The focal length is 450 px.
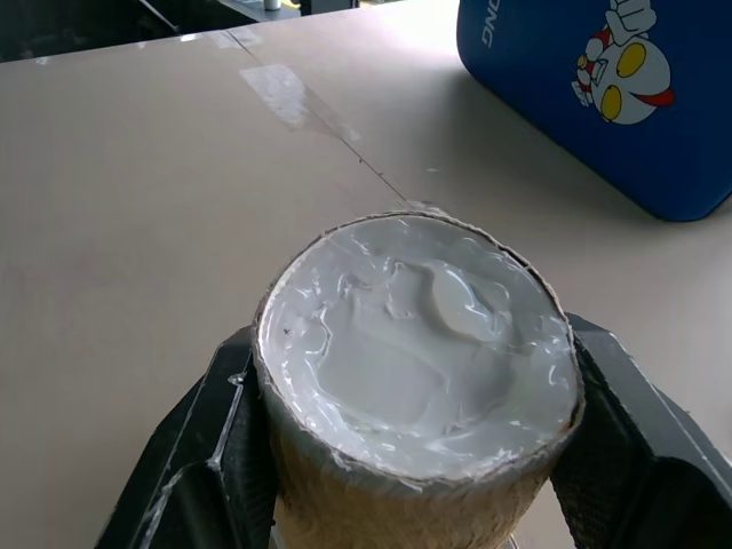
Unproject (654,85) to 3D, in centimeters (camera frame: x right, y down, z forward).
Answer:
(22.6, -14.5, 33.9)

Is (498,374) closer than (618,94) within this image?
Yes

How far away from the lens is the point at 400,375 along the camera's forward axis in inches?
2.77

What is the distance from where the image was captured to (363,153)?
40.2 centimetres

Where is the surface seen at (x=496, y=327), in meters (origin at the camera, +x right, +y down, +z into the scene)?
(0.023, 0.009, 0.074)

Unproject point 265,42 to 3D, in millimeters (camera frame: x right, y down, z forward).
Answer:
(-120, -300, 577)

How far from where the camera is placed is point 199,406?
0.211 ft

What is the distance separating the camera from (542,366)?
0.225ft

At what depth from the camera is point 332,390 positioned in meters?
0.068

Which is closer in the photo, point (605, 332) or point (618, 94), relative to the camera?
point (605, 332)

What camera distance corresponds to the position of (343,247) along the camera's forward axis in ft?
0.274

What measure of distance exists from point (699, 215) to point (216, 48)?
0.549 m

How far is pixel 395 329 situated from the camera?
0.075 m

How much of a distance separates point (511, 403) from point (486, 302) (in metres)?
0.018

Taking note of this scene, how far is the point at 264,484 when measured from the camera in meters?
0.071

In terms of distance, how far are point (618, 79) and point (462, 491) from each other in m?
0.410

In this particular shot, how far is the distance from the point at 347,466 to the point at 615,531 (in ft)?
0.129

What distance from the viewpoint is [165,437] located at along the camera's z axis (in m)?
0.061

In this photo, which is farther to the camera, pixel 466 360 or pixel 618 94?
pixel 618 94
